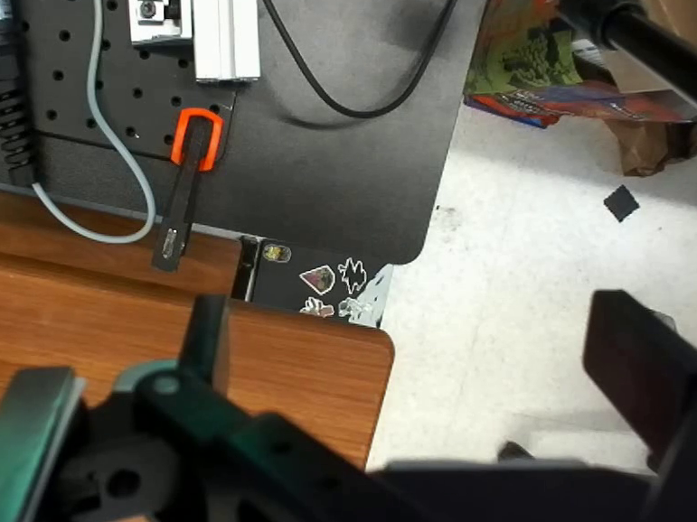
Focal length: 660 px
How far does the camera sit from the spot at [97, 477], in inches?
4 inches

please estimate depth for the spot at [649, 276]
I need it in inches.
52 inches

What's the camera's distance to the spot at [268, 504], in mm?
84 millimetres

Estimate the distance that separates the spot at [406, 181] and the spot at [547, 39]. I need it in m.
0.53 metres

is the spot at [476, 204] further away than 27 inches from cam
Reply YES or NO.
YES

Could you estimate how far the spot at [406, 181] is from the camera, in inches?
18 inches

